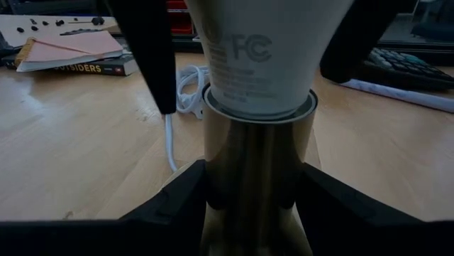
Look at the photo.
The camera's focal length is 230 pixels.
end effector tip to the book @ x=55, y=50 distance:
14.6 inches
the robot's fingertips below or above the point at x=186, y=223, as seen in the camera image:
Above
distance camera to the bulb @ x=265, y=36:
2.2 inches
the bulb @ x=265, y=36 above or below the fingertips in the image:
Above
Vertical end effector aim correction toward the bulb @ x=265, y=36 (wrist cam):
Up
